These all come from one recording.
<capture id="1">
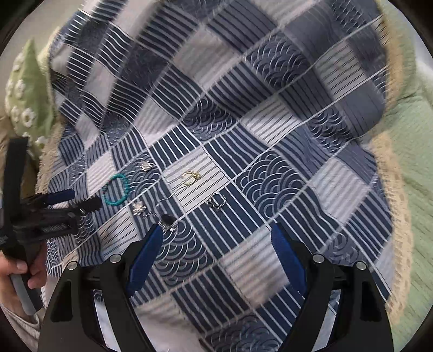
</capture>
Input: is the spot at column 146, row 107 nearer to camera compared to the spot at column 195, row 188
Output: No
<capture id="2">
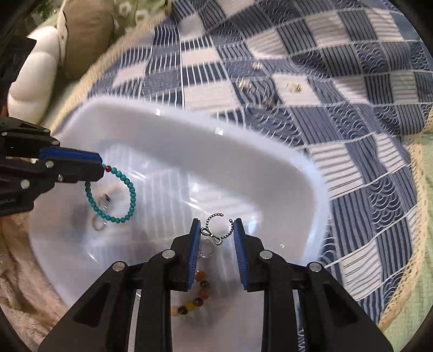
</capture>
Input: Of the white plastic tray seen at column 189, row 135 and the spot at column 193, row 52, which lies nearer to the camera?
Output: The white plastic tray seen at column 189, row 135
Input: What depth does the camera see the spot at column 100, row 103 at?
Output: 0.145 metres
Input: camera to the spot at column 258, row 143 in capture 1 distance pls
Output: 0.236 metres
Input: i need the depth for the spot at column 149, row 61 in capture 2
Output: 0.275 metres
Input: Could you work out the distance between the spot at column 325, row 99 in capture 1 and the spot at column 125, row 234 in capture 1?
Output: 0.365 metres
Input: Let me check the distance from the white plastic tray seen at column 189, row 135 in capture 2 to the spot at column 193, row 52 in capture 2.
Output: 0.284 metres
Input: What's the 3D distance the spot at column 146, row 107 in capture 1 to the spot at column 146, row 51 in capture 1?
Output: 0.105 metres
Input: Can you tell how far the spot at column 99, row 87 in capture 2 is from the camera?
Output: 0.261 metres
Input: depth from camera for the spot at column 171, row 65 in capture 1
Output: 0.202 metres
